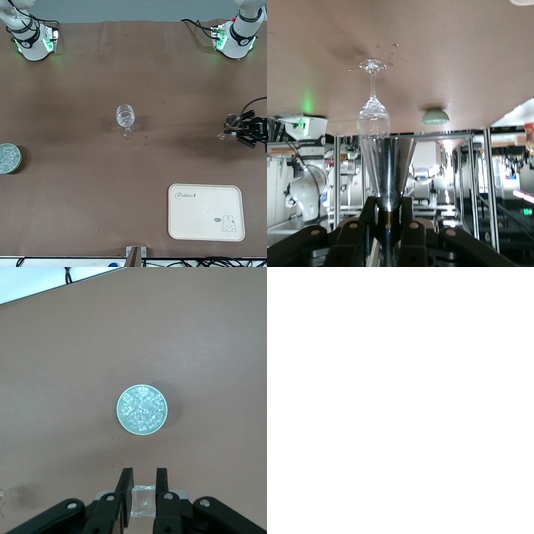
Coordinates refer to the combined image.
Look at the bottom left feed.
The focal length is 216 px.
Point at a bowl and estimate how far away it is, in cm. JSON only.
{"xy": [142, 409], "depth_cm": 58.3}
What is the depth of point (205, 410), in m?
0.61
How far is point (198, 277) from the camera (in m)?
0.58
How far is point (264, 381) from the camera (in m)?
0.60
